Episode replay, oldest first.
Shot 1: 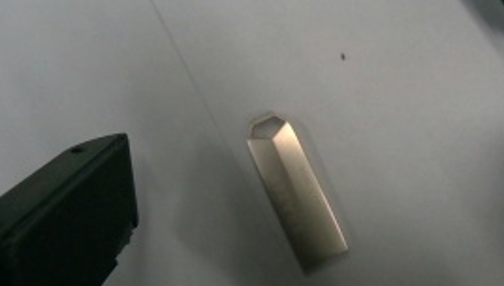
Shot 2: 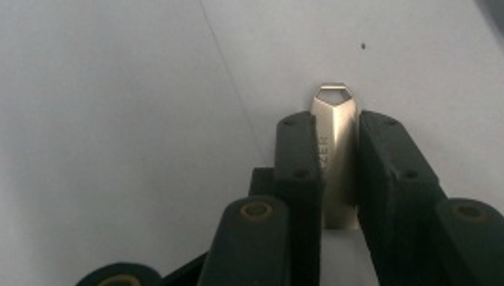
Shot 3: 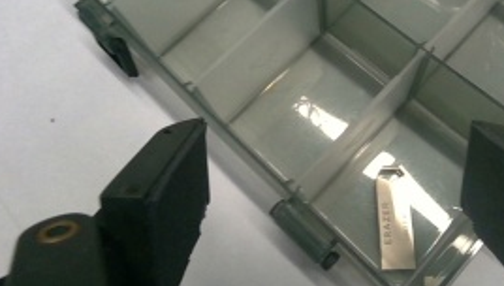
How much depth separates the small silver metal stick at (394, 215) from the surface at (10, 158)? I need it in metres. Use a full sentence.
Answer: The difference in camera distance, the surface at (10, 158) minus the small silver metal stick at (394, 215), is 0.047m.
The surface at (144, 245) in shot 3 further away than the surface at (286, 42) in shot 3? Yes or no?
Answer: no
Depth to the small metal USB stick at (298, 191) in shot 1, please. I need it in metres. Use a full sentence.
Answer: By my estimate, the small metal USB stick at (298, 191) in shot 1 is 0.104m from the camera.
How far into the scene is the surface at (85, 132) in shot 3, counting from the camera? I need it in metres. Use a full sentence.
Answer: Measured from the camera, the surface at (85, 132) in shot 3 is 0.192m away.
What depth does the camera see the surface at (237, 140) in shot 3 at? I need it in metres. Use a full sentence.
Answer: The camera sees the surface at (237, 140) in shot 3 at a depth of 0.130m.
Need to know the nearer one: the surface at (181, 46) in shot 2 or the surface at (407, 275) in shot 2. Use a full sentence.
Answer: Comparing how far the surface at (181, 46) in shot 2 and the surface at (407, 275) in shot 2 are from the camera, the nearer is the surface at (407, 275) in shot 2.
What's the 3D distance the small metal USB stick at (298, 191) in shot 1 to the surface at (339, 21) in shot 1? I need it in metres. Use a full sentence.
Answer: The real-world distance between the small metal USB stick at (298, 191) in shot 1 and the surface at (339, 21) in shot 1 is approximately 0.045m.
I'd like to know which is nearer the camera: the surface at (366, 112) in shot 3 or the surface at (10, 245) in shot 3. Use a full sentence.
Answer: The nearer to the camera, of the surface at (366, 112) in shot 3 and the surface at (10, 245) in shot 3, is the surface at (366, 112) in shot 3.
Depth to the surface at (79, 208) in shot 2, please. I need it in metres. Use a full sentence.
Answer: The depth of the surface at (79, 208) in shot 2 is 0.120m.
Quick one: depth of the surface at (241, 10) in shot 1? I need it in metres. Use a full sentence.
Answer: The surface at (241, 10) in shot 1 appears at a camera distance of 0.109m.
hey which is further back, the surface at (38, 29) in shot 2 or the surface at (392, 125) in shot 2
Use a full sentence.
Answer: Comparing the surface at (38, 29) in shot 2 with the surface at (392, 125) in shot 2, the object at greater depth is the surface at (38, 29) in shot 2.
